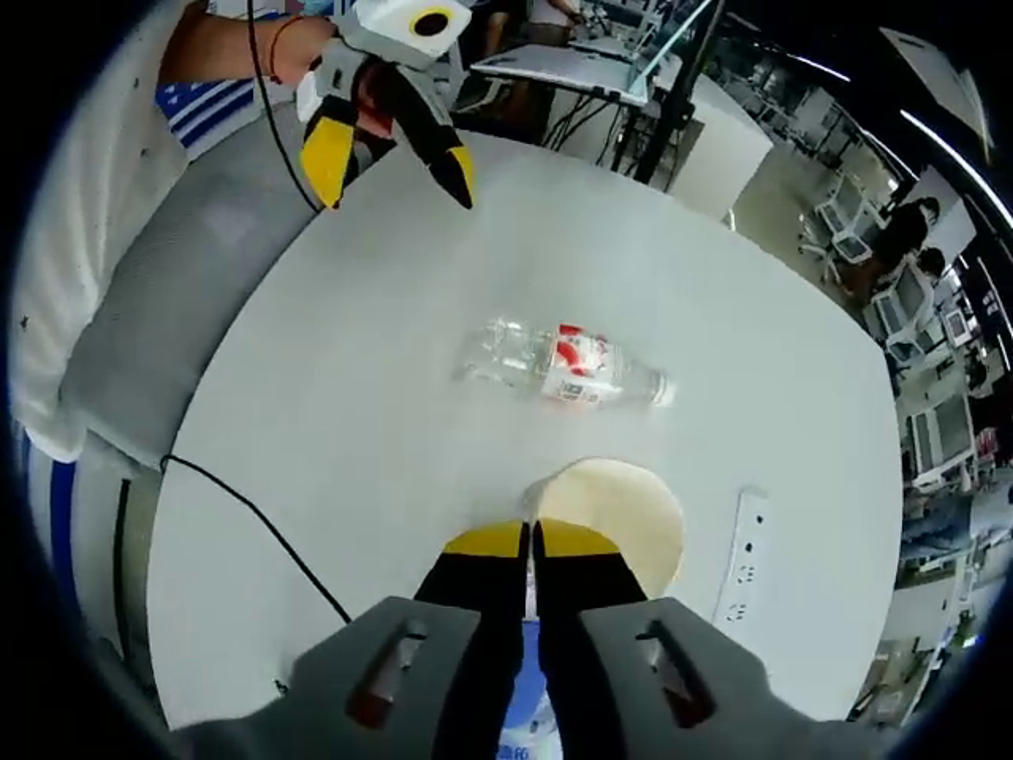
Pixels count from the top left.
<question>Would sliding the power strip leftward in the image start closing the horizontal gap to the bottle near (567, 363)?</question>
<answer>yes</answer>
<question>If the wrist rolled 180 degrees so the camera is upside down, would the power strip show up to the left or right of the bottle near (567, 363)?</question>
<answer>left</answer>
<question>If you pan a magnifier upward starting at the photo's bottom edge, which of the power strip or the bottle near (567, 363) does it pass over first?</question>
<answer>the power strip</answer>
